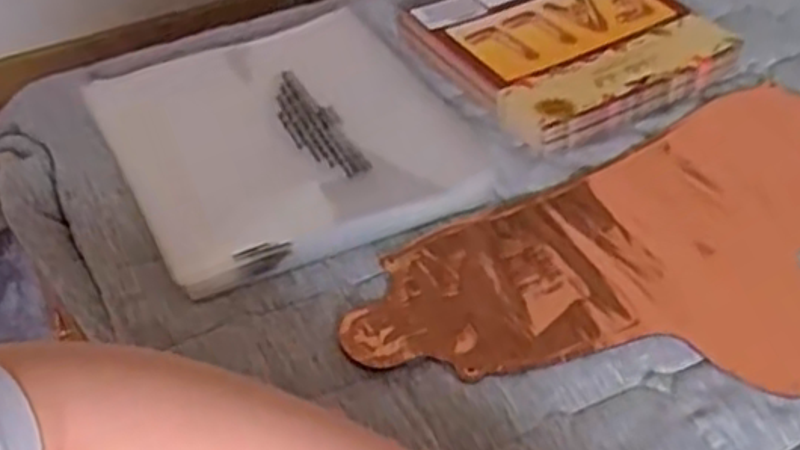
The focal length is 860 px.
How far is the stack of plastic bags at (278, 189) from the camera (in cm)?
57.8
